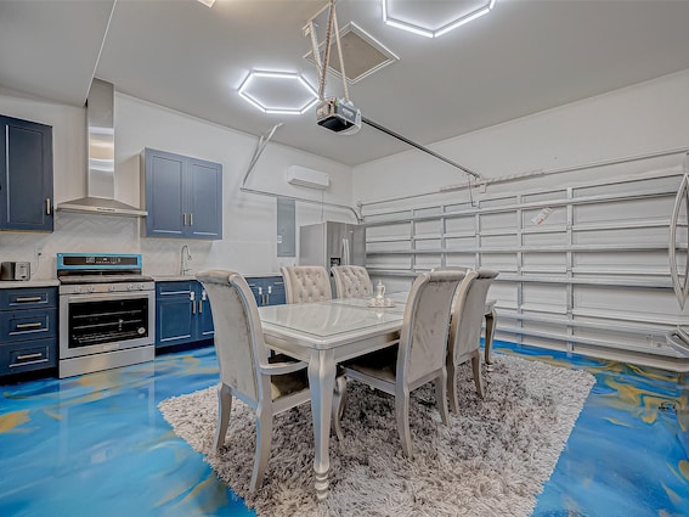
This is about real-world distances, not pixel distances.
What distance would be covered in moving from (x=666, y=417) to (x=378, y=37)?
12.0 ft

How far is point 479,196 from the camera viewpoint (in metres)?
4.82

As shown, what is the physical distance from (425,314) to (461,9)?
232cm

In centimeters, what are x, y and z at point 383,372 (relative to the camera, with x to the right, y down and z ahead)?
(24, 69, 198)

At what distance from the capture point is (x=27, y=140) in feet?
10.7

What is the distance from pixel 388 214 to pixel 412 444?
4569 millimetres

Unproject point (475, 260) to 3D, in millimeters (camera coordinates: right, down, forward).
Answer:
(1894, 36, 4693)

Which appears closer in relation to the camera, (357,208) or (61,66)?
(61,66)

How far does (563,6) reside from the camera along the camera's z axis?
95.7 inches

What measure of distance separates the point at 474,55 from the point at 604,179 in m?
2.11

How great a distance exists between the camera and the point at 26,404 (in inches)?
103

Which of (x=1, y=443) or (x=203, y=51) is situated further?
(x=203, y=51)

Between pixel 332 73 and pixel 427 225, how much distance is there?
287 cm

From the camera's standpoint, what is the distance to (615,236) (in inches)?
142

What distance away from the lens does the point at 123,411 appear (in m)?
2.49

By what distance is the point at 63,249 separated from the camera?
11.9ft

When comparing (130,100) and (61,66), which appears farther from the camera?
(130,100)

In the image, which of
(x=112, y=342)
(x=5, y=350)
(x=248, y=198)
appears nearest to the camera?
(x=5, y=350)

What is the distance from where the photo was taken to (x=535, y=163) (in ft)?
14.0

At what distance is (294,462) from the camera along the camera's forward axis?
5.89 ft

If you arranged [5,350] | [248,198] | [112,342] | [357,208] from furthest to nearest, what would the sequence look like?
[357,208] > [248,198] > [112,342] > [5,350]

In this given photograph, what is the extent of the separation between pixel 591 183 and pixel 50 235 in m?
5.91

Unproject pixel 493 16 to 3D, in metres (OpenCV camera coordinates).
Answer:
(1.18, -1.89, 2.55)
